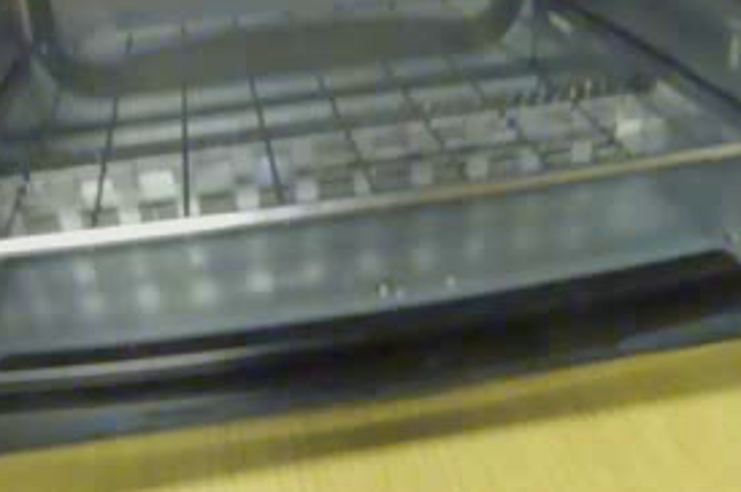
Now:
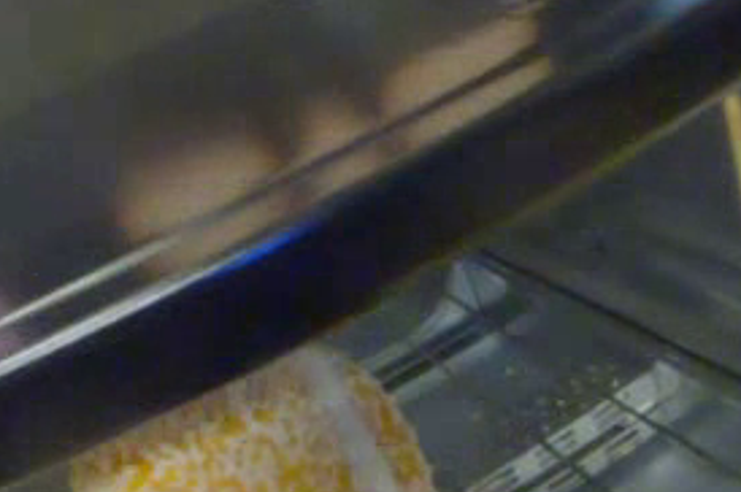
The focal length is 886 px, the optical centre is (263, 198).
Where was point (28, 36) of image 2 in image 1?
out of view
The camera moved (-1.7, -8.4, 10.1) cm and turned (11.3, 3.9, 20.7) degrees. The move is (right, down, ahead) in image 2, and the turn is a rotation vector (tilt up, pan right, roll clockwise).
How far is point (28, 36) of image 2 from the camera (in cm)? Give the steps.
Same point in image 1: out of view, so can't triangulate
Depth ≈ 56.4 cm
